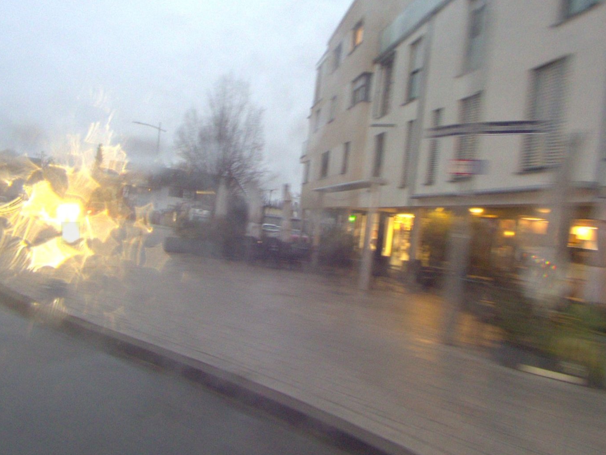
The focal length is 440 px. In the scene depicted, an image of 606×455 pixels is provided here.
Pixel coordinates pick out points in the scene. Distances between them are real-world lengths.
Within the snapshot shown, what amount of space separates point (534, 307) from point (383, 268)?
6.88 metres

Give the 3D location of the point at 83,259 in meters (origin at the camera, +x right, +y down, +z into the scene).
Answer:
(-6.05, 0.86, 11.59)

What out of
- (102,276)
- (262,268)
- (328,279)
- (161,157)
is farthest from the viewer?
(161,157)

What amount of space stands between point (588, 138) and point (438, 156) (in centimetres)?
872

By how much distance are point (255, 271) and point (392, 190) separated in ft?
23.6

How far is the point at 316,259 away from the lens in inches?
672

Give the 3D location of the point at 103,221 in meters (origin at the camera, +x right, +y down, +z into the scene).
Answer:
(-21.61, -0.60, 45.65)

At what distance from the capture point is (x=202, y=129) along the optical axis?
21883 mm

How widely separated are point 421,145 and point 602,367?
11.3m

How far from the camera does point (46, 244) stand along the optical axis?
15.9 meters

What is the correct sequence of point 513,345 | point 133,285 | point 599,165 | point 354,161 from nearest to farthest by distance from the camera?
point 513,345
point 133,285
point 599,165
point 354,161

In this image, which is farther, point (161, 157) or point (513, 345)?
point (161, 157)

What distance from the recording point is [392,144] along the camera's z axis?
18290 millimetres

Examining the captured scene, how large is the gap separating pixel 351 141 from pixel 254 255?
8.02 m

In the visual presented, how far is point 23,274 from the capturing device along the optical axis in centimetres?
790

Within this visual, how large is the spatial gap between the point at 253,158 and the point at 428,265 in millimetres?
10441

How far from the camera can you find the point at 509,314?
19.0 ft

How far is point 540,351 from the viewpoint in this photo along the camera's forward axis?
5.70m

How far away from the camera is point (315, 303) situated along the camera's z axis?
8.13m

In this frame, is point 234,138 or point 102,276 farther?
point 234,138

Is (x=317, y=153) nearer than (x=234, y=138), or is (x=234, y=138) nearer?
(x=234, y=138)

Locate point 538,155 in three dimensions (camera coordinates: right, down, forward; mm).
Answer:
(5420, -1613, 10699)

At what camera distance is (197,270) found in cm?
1146
